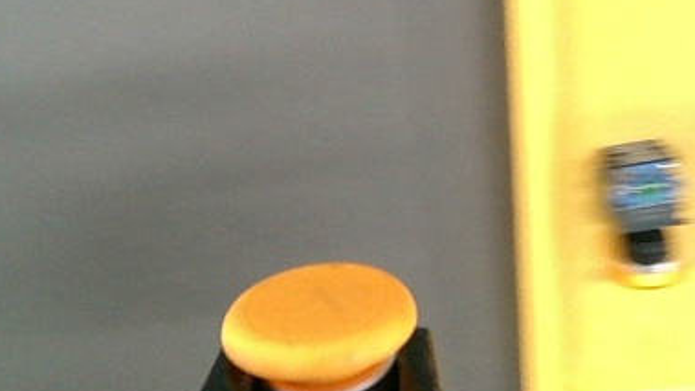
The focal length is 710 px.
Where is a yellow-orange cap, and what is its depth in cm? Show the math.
Position in the image: (314, 327)
Edges: (228, 353), (413, 300)
Size in pixels = √((413 - 228)² + (353 - 300)²) = 192 px
Physical size ≈ 3.8 cm
Distance = focal length × physical size / size in pixels = 710 × 3.8 / 192 = 14.1 cm
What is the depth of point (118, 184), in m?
0.412
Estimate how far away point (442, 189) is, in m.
0.405
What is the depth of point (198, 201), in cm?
41.4
